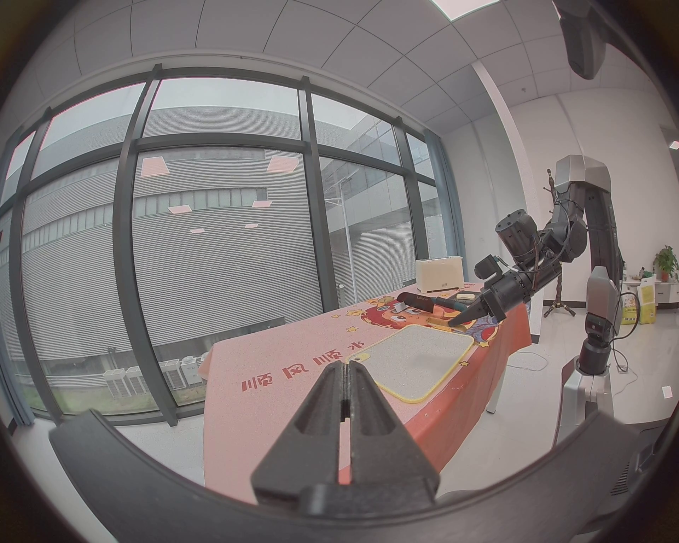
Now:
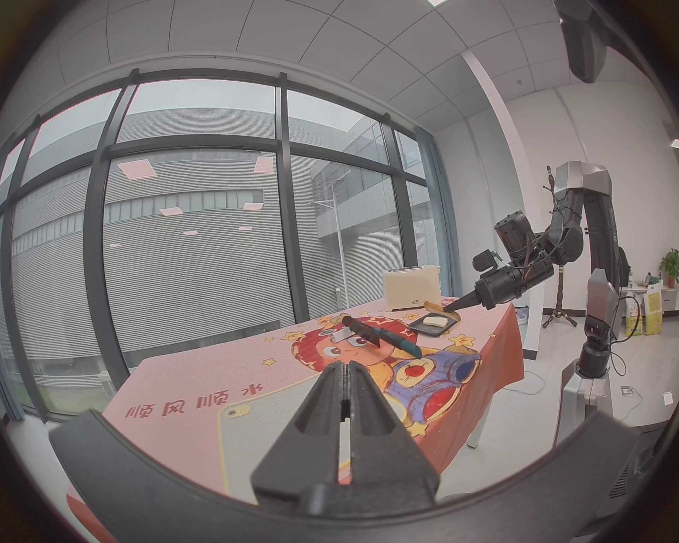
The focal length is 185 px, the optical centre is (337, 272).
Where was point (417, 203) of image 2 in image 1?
[424, 201]
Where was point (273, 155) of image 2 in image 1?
[296, 155]
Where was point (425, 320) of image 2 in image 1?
[458, 295]
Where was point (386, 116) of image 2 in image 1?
[398, 119]
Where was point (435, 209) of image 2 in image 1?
[443, 207]
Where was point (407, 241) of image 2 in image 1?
[419, 237]
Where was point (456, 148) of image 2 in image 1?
[462, 150]
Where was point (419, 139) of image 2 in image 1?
[428, 141]
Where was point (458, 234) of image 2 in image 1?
[464, 231]
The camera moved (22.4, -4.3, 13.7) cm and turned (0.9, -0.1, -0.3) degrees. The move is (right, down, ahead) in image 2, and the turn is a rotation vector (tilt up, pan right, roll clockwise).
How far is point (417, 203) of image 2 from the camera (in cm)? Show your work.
Same point in image 1: (424, 201)
Lens distortion: too large to triangulate
Depth by eye ≈ 228.2 cm
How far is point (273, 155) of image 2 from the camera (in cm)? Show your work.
Same point in image 1: (296, 155)
Lens distortion: too large to triangulate
Depth by eye ≈ 135.3 cm
